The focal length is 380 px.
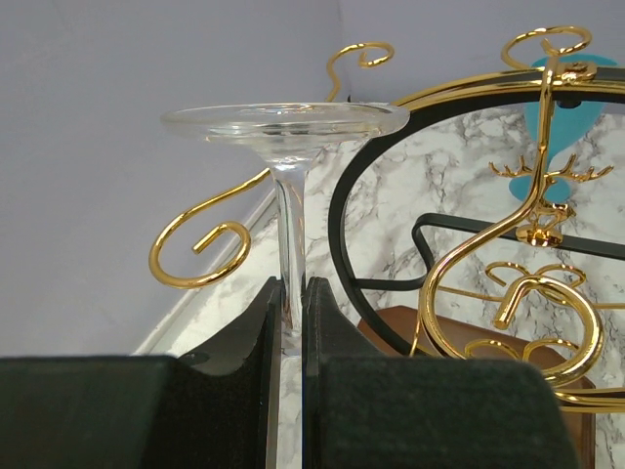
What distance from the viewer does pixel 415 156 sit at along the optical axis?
2.075 ft

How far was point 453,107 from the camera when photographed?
0.579 feet

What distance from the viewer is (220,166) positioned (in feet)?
1.730

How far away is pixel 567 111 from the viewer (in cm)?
42.7

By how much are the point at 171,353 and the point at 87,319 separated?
9.6 centimetres

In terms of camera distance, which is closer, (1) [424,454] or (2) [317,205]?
(1) [424,454]

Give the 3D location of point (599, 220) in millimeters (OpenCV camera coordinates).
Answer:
(352, -24, 470)

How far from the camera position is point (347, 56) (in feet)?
2.652

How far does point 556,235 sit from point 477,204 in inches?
13.44

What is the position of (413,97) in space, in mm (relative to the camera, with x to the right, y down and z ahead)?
(48, -70, 187)

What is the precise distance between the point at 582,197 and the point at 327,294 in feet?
1.708

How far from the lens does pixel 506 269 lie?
0.441 metres

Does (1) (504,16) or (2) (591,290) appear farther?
(1) (504,16)

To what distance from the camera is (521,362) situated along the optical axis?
33mm

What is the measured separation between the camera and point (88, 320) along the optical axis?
395 millimetres

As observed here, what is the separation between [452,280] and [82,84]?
1.399 feet

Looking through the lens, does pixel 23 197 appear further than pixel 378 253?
No

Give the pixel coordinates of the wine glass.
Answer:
[284, 119]
